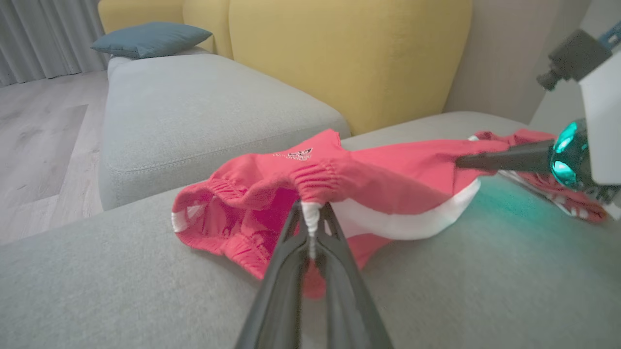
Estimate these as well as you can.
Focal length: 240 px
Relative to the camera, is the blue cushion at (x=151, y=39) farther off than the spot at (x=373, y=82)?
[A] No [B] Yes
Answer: B
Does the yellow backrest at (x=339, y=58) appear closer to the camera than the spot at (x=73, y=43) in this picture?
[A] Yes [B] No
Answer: A
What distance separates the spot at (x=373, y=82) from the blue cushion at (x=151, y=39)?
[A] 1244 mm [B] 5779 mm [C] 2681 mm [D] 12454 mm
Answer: A
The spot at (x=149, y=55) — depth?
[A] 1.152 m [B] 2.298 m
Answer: A
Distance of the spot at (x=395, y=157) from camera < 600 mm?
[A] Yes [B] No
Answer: A
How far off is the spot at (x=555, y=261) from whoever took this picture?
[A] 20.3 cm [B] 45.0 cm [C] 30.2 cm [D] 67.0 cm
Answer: A
